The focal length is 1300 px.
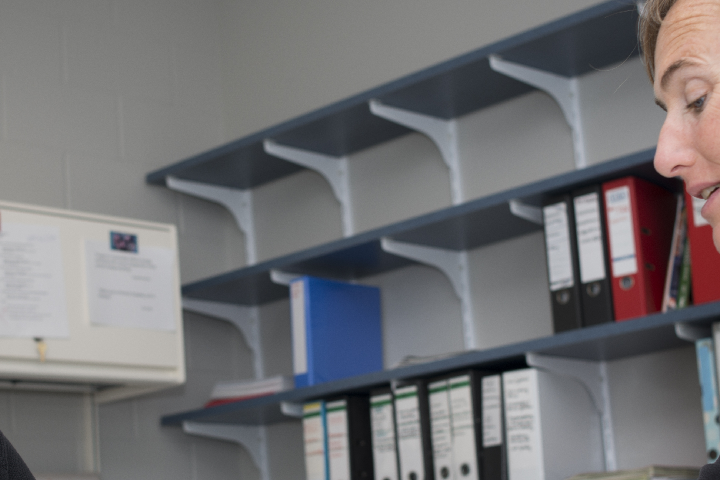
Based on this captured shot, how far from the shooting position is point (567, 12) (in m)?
3.20

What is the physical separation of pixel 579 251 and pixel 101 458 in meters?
1.45

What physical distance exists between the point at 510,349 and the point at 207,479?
4.20ft

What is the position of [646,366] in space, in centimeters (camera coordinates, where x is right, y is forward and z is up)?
(63, 289, -28)

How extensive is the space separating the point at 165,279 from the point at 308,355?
428 millimetres

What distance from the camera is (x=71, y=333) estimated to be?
3.09 meters

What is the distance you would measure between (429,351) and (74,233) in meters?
0.95

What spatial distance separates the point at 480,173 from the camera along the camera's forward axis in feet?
10.9

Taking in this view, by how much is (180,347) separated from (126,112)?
82 centimetres

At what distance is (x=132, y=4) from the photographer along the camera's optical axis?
3901mm

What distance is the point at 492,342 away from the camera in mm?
3213

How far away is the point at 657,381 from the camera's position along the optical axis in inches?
113

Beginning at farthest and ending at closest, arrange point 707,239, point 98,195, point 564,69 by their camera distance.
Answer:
point 98,195
point 564,69
point 707,239

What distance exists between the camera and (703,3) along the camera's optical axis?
1256 mm

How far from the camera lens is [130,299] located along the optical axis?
324cm

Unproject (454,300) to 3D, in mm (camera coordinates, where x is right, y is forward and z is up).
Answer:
(239, 3320, -156)

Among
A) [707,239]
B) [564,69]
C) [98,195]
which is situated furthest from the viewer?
[98,195]

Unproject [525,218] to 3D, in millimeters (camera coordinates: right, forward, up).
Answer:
(370, 2966, 46)

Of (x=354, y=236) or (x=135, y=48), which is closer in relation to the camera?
(x=354, y=236)

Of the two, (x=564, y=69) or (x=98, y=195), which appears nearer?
(x=564, y=69)

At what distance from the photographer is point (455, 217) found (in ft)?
9.82

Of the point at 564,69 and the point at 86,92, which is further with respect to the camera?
the point at 86,92

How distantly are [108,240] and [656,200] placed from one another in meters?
1.34
